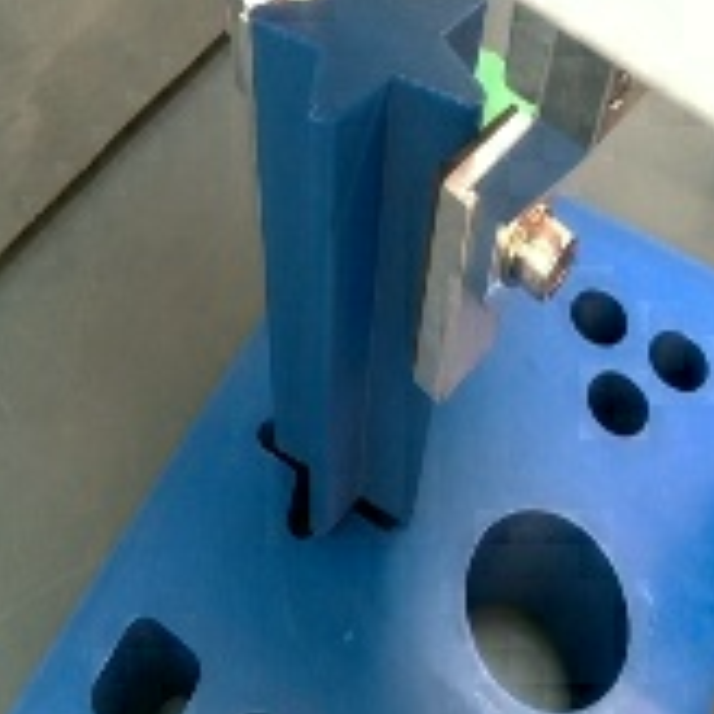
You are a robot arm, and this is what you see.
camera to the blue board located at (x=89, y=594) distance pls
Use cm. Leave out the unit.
17.7
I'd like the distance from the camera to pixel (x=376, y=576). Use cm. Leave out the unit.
18.2
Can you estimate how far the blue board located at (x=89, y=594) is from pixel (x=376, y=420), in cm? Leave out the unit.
8.5
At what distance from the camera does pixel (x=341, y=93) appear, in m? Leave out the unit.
0.114
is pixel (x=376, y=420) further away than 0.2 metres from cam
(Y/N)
N
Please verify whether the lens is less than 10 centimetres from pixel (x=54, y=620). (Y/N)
N
